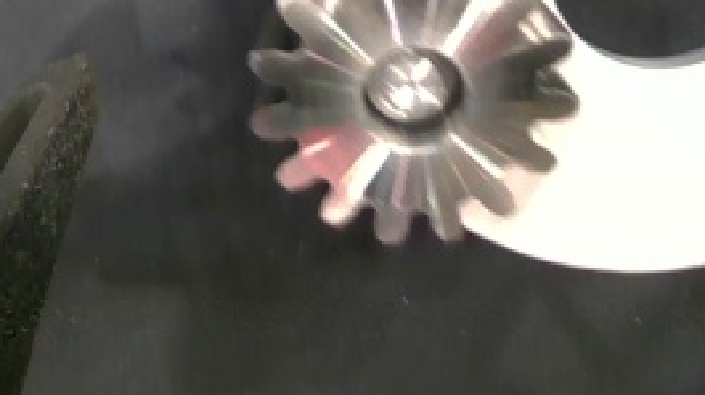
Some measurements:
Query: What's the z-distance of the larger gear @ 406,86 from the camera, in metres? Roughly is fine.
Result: 0.13 metres
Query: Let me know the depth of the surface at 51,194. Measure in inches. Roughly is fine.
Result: 4 inches
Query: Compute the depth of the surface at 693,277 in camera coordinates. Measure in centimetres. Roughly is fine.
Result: 19 centimetres
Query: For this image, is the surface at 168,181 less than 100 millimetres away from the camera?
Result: no
